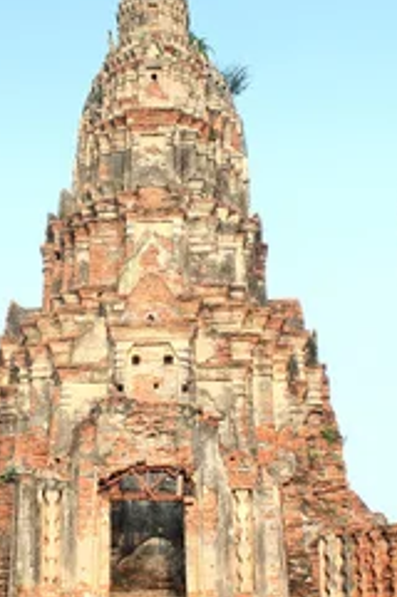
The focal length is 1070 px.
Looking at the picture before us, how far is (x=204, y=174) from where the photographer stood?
23956 millimetres

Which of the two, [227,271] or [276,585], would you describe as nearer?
[276,585]

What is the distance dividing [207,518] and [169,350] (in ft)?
11.6

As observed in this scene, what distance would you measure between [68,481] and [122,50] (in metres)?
12.7

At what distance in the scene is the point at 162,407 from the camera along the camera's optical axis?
18788 millimetres

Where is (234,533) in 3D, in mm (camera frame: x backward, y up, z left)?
(-17868, -3945, -596)

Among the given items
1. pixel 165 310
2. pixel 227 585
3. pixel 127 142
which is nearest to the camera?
pixel 227 585

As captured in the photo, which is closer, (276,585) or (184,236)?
(276,585)

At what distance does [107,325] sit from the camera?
20184 millimetres

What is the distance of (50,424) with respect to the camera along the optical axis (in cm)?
1920

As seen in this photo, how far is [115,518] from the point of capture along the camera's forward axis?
20.1 m

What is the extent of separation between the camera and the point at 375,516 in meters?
22.8

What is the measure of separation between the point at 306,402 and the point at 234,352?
2.58m

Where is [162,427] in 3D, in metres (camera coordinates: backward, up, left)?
(-18.59, -2.25, 0.63)

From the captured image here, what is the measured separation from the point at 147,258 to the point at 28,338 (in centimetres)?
296

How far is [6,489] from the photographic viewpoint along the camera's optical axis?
753 inches

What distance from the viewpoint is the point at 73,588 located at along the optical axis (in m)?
17.4

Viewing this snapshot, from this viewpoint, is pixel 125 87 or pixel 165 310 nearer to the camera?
pixel 165 310

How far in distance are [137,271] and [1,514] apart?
218 inches

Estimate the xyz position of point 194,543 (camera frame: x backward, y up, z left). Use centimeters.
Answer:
(-1767, -407, 7)

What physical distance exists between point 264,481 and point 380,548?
87.3 inches

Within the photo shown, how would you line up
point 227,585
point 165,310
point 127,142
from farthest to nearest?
point 127,142, point 165,310, point 227,585

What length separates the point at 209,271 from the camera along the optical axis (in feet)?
72.1
